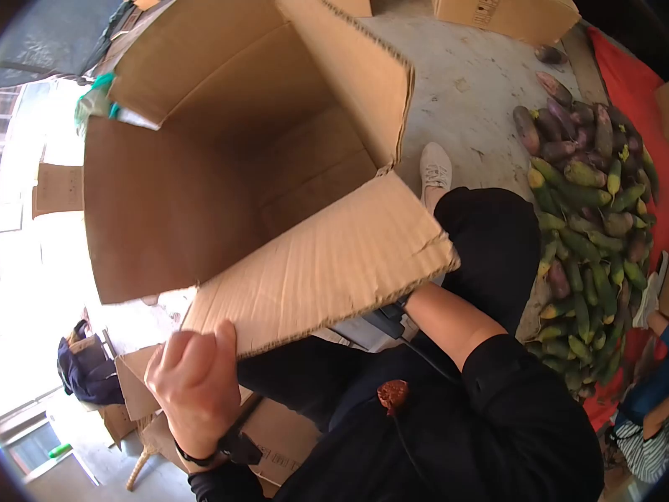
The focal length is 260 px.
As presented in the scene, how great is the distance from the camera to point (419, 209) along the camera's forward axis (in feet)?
0.584

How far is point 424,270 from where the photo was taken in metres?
0.139

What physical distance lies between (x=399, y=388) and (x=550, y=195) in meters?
0.740

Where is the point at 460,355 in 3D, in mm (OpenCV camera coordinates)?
(162, 135, 285)

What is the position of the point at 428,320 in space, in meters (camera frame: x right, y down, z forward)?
(0.125, 0.094, 0.320)

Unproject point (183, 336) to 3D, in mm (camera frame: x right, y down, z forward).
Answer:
(-108, 61, 154)

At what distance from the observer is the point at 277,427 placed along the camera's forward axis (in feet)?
1.746

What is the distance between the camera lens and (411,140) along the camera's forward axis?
68.4 cm

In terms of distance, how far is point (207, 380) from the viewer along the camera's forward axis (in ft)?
0.472

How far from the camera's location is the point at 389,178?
9.62 inches

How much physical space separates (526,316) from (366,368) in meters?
0.596

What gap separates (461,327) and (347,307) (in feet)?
0.672

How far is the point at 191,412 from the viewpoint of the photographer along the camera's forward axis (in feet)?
0.432

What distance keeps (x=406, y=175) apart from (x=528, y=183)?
0.400 meters

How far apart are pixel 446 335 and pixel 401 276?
21.0cm

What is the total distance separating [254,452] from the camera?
199 millimetres

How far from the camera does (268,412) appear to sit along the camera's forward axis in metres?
0.587
